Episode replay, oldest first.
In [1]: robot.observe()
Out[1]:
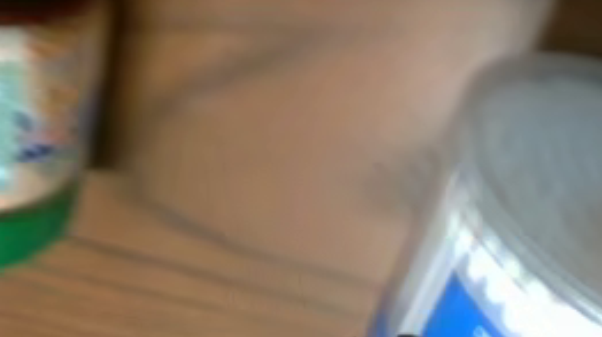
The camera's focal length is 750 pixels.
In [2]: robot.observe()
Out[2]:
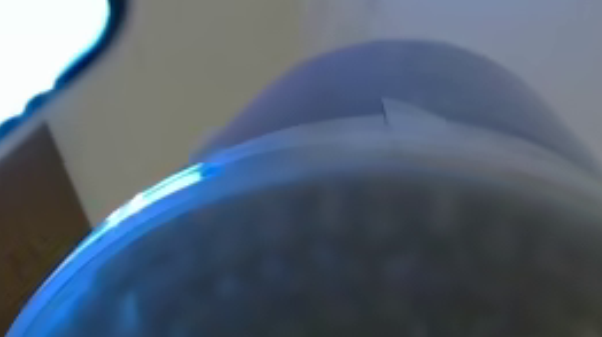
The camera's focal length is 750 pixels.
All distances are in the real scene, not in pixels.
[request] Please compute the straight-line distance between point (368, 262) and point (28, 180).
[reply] 33.5 centimeters.
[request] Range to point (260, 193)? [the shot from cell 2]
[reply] 6.4 centimeters.
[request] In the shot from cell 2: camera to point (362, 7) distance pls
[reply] 23.9 centimeters.
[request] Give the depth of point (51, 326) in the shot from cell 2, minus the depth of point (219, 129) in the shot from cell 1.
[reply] -15.1 centimeters.
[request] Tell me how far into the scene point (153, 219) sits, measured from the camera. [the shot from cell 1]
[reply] 25.1 centimeters.
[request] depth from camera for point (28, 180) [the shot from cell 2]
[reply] 37.0 centimeters.
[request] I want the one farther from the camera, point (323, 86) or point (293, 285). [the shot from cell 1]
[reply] Point (293, 285).
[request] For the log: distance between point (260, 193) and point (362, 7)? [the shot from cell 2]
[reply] 18.5 centimeters.
